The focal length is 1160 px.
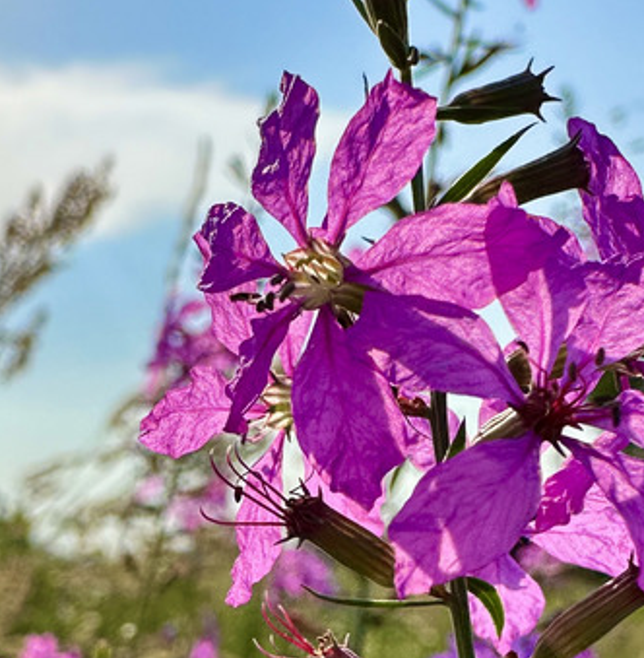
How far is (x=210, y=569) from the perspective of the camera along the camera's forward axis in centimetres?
582

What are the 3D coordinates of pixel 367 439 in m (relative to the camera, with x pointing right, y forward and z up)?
(0.05, 1.14, -0.11)

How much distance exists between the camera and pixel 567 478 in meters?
1.17

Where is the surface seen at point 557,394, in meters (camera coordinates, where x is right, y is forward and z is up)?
(0.24, 1.20, -0.07)

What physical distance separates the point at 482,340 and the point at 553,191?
25 centimetres

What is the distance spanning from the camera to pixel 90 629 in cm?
356

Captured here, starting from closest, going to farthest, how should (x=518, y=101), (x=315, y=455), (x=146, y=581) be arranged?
1. (x=315, y=455)
2. (x=518, y=101)
3. (x=146, y=581)

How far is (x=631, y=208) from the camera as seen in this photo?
1.21 metres

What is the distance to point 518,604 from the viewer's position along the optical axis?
4.37ft

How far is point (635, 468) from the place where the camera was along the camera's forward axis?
1.13 m

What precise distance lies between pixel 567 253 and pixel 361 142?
0.25 metres

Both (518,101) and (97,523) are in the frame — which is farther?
(97,523)

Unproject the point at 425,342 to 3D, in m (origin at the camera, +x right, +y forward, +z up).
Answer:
(0.10, 1.11, -0.01)

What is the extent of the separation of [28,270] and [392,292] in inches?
94.7

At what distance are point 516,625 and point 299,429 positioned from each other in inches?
15.9

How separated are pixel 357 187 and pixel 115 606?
12.0 feet

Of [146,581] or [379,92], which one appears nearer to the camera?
[379,92]

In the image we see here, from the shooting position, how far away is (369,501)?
114cm

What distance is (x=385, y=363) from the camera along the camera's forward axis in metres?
1.17

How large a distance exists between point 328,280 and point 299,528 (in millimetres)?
276

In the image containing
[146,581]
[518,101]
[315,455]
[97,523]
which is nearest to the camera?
[315,455]

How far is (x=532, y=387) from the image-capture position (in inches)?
47.4

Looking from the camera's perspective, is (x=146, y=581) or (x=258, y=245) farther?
(x=146, y=581)
